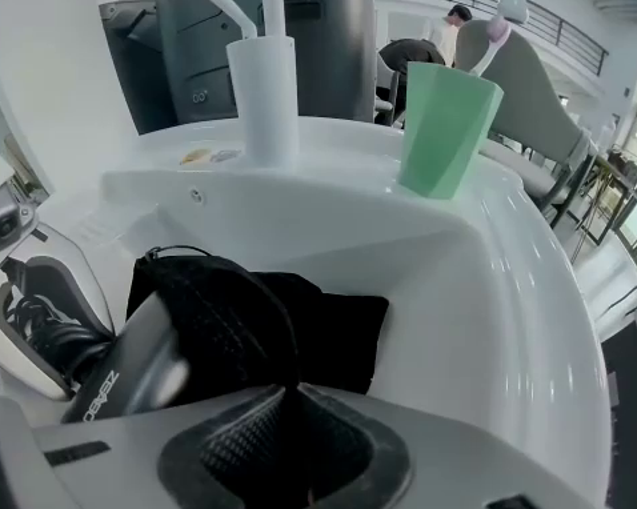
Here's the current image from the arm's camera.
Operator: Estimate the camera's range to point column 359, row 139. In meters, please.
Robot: It's 0.206 meters away.
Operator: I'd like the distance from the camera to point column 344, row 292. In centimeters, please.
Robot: Roughly 22.4 centimeters from the viewpoint.
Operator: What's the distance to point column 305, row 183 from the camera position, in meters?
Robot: It's 0.172 meters away.
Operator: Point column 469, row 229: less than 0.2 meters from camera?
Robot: Yes
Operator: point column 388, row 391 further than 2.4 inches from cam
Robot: Yes
